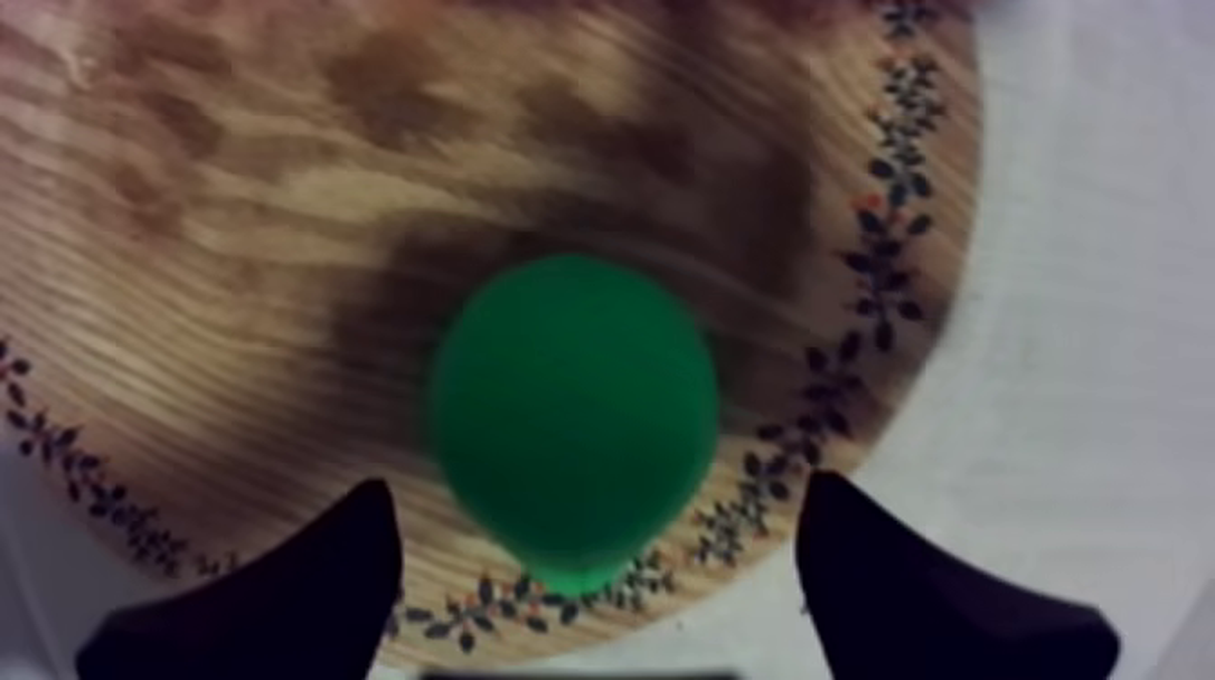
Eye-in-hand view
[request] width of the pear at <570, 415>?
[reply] Edge to edge, the pear at <570, 415> spans 0.058 meters.
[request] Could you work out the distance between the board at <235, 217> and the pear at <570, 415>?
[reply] The segment joining the board at <235, 217> and the pear at <570, 415> has a length of 0.101 meters.
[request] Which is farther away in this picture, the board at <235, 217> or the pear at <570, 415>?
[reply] Of the board at <235, 217> and the pear at <570, 415>, the more remote from the camera is the board.
